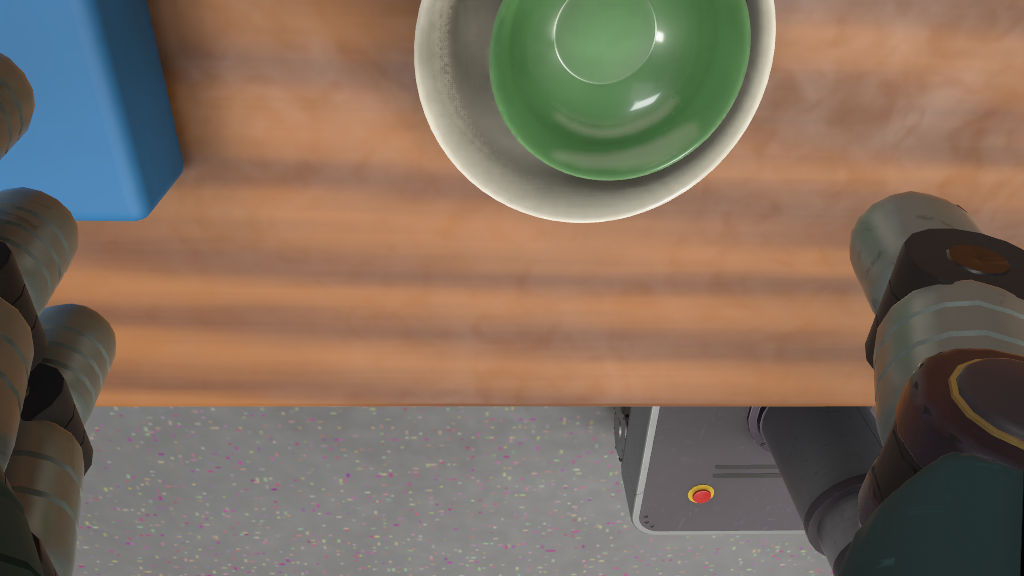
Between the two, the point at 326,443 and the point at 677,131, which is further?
the point at 326,443

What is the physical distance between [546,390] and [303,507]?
4.670 ft

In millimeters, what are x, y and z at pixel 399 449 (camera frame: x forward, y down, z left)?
(1649, 357, 249)

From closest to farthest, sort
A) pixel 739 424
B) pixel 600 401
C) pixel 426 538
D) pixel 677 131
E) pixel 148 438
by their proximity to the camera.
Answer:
pixel 677 131
pixel 600 401
pixel 739 424
pixel 148 438
pixel 426 538

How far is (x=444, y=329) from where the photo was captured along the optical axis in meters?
0.46

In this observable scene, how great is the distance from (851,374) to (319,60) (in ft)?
1.25

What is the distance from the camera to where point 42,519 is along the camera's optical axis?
0.15 m

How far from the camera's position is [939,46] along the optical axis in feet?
1.22

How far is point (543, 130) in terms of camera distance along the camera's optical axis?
1.141 ft

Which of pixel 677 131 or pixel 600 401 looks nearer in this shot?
pixel 677 131

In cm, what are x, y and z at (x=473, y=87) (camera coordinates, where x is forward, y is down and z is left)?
(35.5, -9.6, 1.8)

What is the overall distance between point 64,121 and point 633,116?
0.25m

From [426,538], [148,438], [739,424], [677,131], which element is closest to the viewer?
[677,131]

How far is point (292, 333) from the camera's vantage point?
0.46m

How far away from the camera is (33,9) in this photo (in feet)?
0.96

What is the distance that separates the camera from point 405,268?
1.420 feet

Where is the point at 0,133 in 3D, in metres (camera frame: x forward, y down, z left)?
(0.161, -0.033, 0.110)

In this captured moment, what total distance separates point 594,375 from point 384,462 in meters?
1.28

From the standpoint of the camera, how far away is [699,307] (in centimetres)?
45.6

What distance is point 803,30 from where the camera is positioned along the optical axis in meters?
0.37

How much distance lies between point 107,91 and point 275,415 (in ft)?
4.46

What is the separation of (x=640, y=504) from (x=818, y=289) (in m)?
0.99
